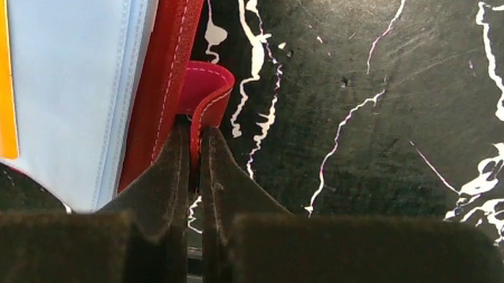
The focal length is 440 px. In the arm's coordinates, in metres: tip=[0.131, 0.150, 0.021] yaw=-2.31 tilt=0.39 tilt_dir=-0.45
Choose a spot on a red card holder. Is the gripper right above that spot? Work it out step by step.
Red card holder: at (174, 86)
Where the gripper would land: (201, 121)
Offset right in the picture: about -0.005 m
Offset up in the picture: about 0.024 m
Picture right, in the arm's axes = (cos(yaw), sin(yaw)) = (cos(-2.31), sin(-2.31)) = (-0.674, -0.739)
Picture up, in the arm's axes = (-sin(yaw), cos(yaw)) = (0.739, -0.674)
Move = offset right * picture right + offset up * picture up = -0.005 * (-0.674, -0.739) + 0.024 * (0.739, -0.674) = (0.021, -0.012) m
Goal = tip + move = (0.131, 0.150) + (0.021, -0.012) = (0.152, 0.138) m
Distance to move = sqrt(0.021^2 + (-0.012)^2) = 0.024 m
Lined up (within 0.02 m)? 0.024 >= 0.02, so no
